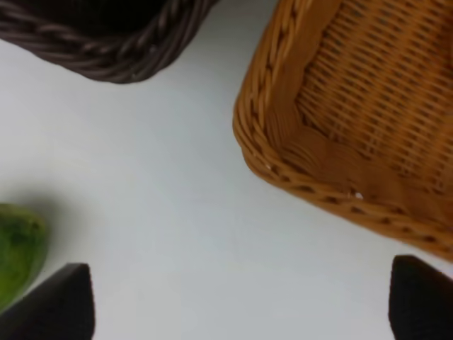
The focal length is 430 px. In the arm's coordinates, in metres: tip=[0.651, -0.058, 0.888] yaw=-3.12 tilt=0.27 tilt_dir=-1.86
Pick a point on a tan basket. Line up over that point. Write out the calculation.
Tan basket: at (343, 113)
Going straight down, the gripper lands at: (212, 188)
Error right in the picture ≈ 0.081 m
Error up in the picture ≈ 0.046 m
Picture right, in the arm's axes = (cos(yaw), sin(yaw)) = (cos(-3.12), sin(-3.12)) = (-1.000, -0.022)
Picture up, in the arm's axes = (-sin(yaw), cos(yaw)) = (0.022, -1.000)
Move = error right · picture right + error up · picture up = 0.081 · (-1.000, -0.022) + 0.046 · (0.022, -1.000) = (-0.080, -0.048) m
Target = tip + move = (0.651, -0.058) + (-0.080, -0.048) = (0.571, -0.106) m
Distance to move = √((-0.080)² + (-0.048)²) = 0.093 m
Lined up already (within 0.02 m)? 0.093 ≥ 0.02, so no
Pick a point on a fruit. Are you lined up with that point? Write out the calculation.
Fruit: at (24, 231)
Going straight down, the gripper lands at: (212, 188)
Error right in the picture ≈ -0.109 m
Error up in the picture ≈ -0.019 m
Picture right, in the arm's axes = (cos(yaw), sin(yaw)) = (cos(-3.12), sin(-3.12)) = (-1.000, -0.022)
Picture up, in the arm's axes = (-sin(yaw), cos(yaw)) = (0.022, -1.000)
Move = error right · picture right + error up · picture up = -0.109 · (-1.000, -0.022) + (-0.019) · (0.022, -1.000) = (0.109, 0.021) m
Target = tip + move = (0.651, -0.058) + (0.109, 0.021) = (0.760, -0.037) m
Distance to move = √(0.109² + 0.021²) = 0.111 m
Lined up (within 0.02 m)? 0.111 ≥ 0.02, so no
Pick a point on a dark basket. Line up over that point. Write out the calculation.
Dark basket: at (59, 31)
Going straight down, the gripper lands at: (212, 188)
Error right in the picture ≈ -0.065 m
Error up in the picture ≈ 0.079 m
Picture right, in the arm's axes = (cos(yaw), sin(yaw)) = (cos(-3.12), sin(-3.12)) = (-1.000, -0.022)
Picture up, in the arm's axes = (-sin(yaw), cos(yaw)) = (0.022, -1.000)
Move = error right · picture right + error up · picture up = -0.065 · (-1.000, -0.022) + 0.079 · (0.022, -1.000) = (0.067, -0.078) m
Target = tip + move = (0.651, -0.058) + (0.067, -0.078) = (0.718, -0.136) m
Distance to move = √(0.067² + (-0.078)²) = 0.103 m
Lined up already (within 0.02 m)? 0.103 ≥ 0.02, so no
